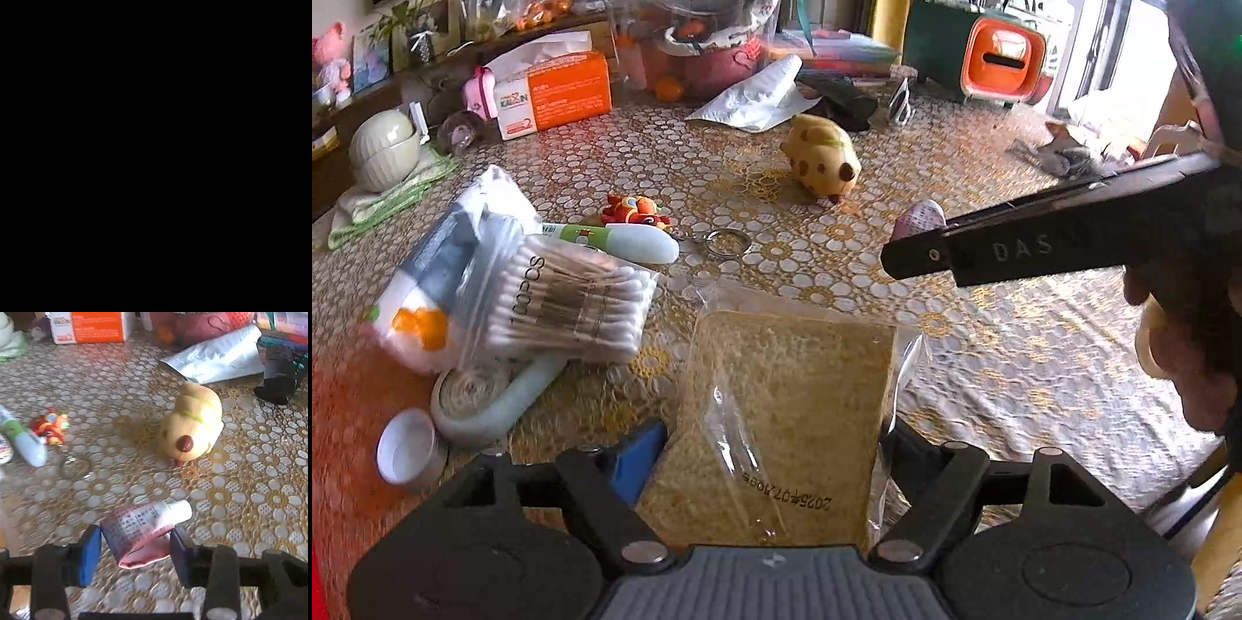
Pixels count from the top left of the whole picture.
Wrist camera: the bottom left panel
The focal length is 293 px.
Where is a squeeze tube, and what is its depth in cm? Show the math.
Pixel: (143, 530)
Opposite edges: (140, 504), (161, 560)
Size in the image = √((161 − 140)² + (560 − 504)²) = 60 px
True size ≈ 3.0 cm
Depth = focal length × true size ÷ size in the image = 293 × 3.0 ÷ 60 = 14.7 cm
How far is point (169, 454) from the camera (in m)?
0.237
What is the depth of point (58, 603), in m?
0.061
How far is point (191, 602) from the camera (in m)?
0.166
